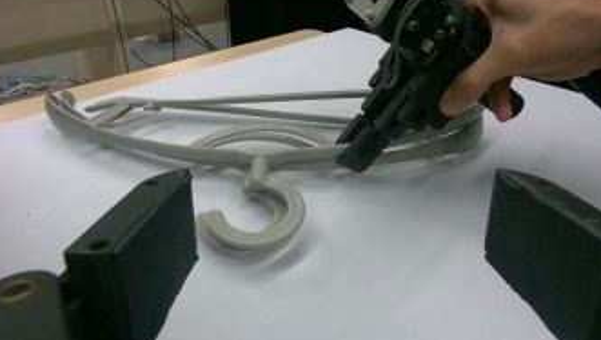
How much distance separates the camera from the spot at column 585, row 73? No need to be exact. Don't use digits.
Two hundred seventy-one millimetres
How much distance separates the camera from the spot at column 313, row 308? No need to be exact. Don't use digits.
Two hundred twenty-five millimetres
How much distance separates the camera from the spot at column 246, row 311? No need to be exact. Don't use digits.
Two hundred twenty-two millimetres
